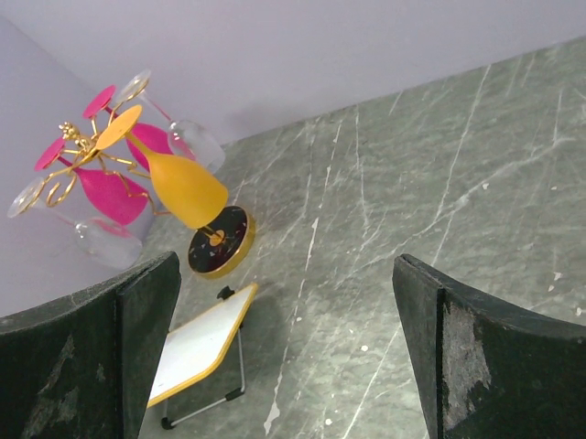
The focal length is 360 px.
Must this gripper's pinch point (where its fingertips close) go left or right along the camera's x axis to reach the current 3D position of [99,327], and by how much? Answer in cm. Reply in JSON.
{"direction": "left", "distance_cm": 4.5}

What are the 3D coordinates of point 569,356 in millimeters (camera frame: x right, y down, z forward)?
(42, 22, 56)

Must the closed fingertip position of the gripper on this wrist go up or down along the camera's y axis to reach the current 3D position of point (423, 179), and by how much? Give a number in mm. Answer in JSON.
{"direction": "up", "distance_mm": 73}

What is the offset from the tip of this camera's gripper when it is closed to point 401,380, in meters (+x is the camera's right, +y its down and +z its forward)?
(0.117, 0.167, 0.251)

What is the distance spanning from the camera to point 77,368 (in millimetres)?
78

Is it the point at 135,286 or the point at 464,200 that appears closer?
the point at 135,286

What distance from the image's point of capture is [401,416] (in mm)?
381

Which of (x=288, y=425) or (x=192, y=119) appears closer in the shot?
(x=288, y=425)

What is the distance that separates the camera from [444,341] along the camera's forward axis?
0.101m

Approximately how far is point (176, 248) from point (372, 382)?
531 millimetres

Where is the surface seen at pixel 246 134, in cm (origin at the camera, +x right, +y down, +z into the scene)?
(-13.2, -20.4, 89.4)

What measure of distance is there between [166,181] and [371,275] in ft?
1.001

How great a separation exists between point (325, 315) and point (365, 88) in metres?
0.444

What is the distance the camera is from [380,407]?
0.396 m

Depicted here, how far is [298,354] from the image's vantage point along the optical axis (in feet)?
1.600

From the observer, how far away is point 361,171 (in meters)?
0.617

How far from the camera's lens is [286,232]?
2.073 feet

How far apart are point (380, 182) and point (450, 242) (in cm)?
16.1

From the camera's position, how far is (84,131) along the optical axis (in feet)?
2.734

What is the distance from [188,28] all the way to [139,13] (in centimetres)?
9.2

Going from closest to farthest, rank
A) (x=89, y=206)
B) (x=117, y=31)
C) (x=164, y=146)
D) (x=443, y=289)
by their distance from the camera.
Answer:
(x=443, y=289)
(x=164, y=146)
(x=117, y=31)
(x=89, y=206)

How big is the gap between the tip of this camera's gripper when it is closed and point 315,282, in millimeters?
398

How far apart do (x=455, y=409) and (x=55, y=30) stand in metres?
0.951

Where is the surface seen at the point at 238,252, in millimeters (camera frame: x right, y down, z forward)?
(-110, 64, 645)

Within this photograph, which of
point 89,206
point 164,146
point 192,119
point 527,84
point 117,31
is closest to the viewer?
point 527,84

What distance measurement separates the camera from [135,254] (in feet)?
2.067

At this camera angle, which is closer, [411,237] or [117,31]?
[411,237]
